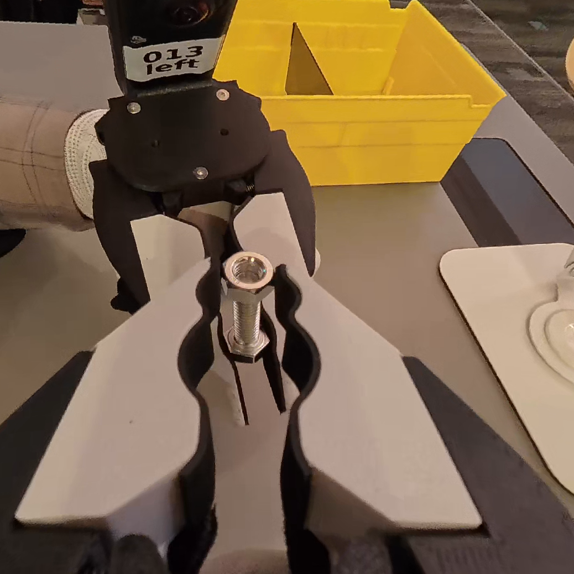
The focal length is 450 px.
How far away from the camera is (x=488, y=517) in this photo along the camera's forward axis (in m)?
0.065

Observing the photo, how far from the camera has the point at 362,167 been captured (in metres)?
0.460

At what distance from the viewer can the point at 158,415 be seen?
7.7cm

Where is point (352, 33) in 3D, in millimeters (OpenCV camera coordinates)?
(72, -295, 551)

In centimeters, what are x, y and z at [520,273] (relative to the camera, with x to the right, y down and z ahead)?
(20.8, -1.0, 42.7)

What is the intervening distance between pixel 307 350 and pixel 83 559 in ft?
0.191

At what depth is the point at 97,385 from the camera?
3.25 inches

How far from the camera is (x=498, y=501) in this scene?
6.8cm

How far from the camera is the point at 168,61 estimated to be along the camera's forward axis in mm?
183

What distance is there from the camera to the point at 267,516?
0.850ft

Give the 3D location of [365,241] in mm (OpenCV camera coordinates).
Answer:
(70, -41, 427)

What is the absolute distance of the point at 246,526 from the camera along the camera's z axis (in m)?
0.254

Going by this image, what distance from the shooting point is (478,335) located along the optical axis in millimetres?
372
